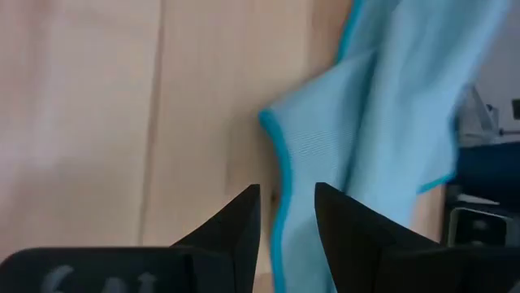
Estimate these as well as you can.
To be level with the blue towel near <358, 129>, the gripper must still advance 3.5 in.
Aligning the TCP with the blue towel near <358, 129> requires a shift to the right.
